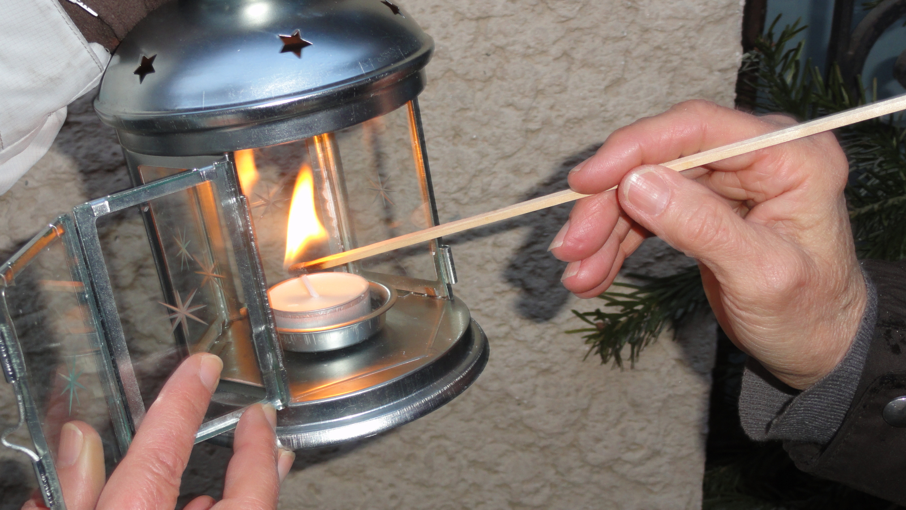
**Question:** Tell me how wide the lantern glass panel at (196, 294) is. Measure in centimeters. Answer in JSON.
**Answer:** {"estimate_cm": 4.5}

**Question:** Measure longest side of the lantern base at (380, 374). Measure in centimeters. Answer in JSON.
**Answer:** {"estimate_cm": 10.2}

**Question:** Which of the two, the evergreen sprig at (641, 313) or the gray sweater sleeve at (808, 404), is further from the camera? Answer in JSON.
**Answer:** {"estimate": "evergreen sprig"}

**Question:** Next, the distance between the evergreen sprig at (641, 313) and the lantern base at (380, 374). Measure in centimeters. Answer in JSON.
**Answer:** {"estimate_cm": 19.8}

